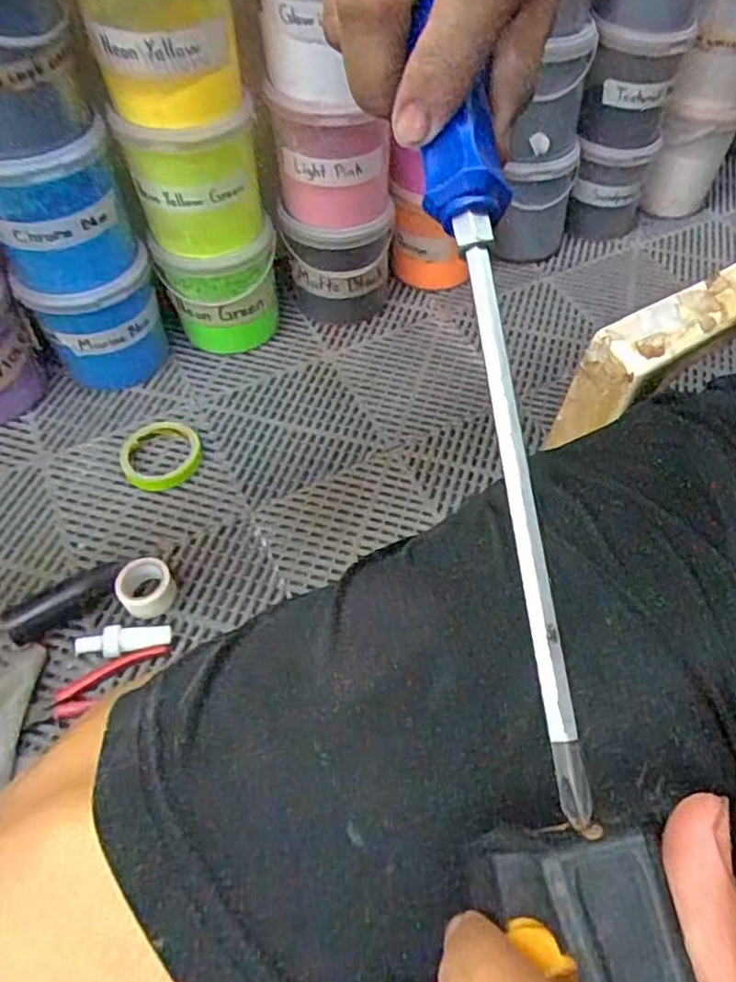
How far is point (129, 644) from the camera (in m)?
0.709
